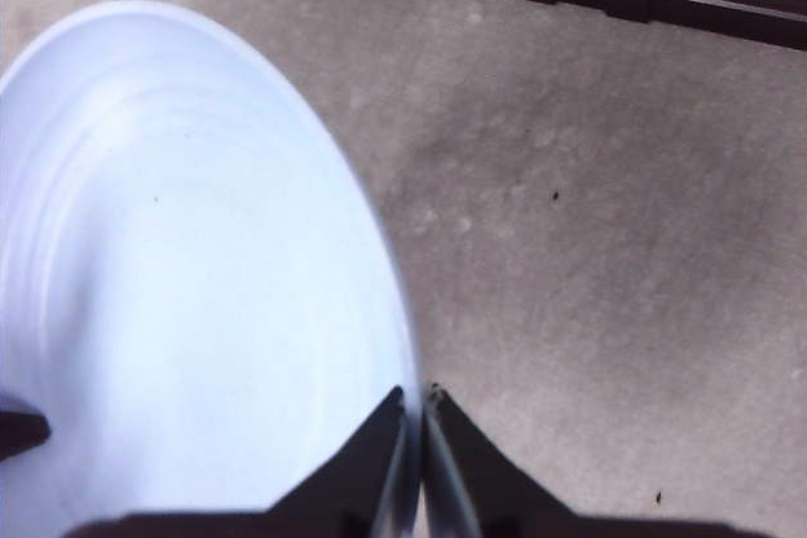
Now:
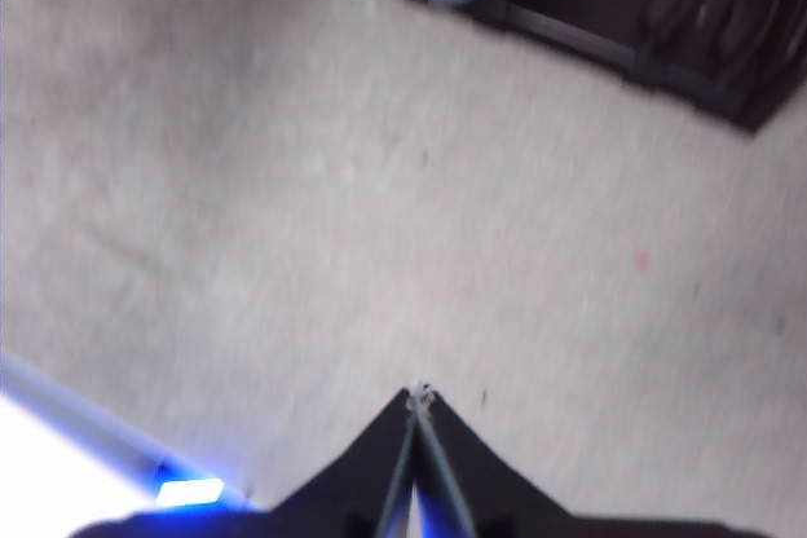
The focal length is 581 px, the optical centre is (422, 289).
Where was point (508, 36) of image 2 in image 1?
[655, 25]
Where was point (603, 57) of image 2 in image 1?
[795, 36]
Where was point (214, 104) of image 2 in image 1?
hidden
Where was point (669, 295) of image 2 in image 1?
out of view
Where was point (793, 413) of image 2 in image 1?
out of view
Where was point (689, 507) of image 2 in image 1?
out of view
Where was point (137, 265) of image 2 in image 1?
hidden
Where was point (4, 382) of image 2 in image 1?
hidden
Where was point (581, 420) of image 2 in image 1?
out of view
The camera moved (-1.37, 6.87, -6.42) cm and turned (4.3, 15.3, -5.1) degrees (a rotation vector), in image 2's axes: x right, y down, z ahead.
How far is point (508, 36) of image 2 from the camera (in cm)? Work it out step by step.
In image 1: (655, 25)
Lens distortion: small
Without the rotation = (655, 25) rotated by (-4.3, -15.3, 5.1) degrees = (503, 105)
Shift in y = 105 - 36 = 69 px
Pixels from centre = 105 - 289 = -184 px
Depth = (focal length × move down - pixels from centre × move ahead) / shift = (581 × 6.87 - (-184) × (-6.42)) / 69 = (3991.47 - 1181.28) / 69 = 2810.19 / 69 = 40.7 cm
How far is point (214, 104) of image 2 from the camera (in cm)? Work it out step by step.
In image 1: hidden, so can't triangulate
Depth ≈ 43.1 cm
